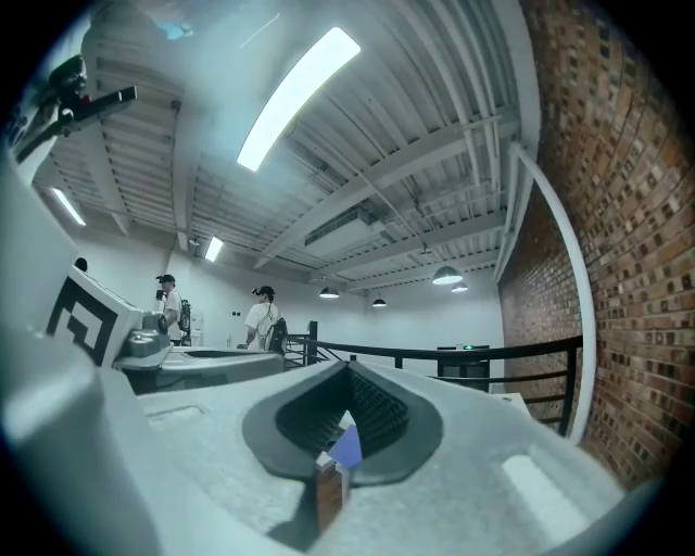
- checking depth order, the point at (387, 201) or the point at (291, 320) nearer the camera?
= point at (387, 201)
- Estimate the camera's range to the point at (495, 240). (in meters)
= 3.16
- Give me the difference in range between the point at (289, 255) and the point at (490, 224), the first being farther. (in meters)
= 2.05
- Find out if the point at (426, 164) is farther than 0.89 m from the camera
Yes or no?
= Yes
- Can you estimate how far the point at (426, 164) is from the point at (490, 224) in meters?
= 1.93
